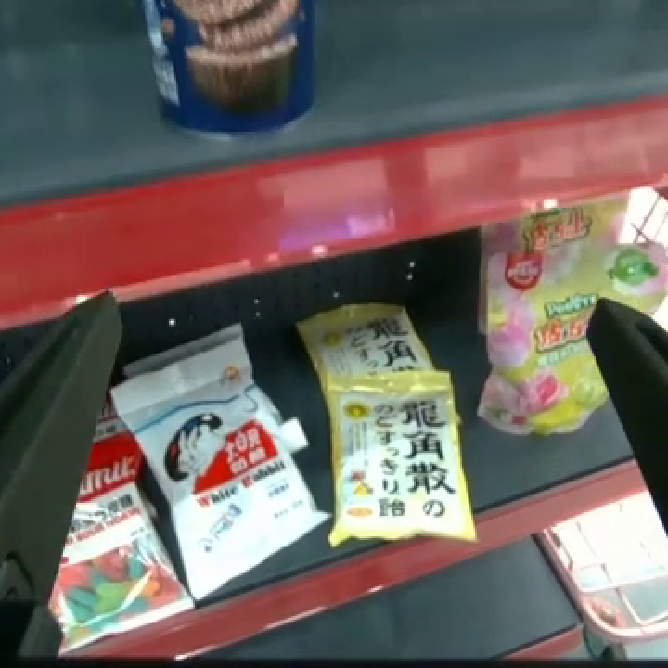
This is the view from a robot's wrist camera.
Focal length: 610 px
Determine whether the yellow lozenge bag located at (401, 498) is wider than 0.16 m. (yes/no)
no
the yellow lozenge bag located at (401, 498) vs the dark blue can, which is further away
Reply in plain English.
I think the yellow lozenge bag.
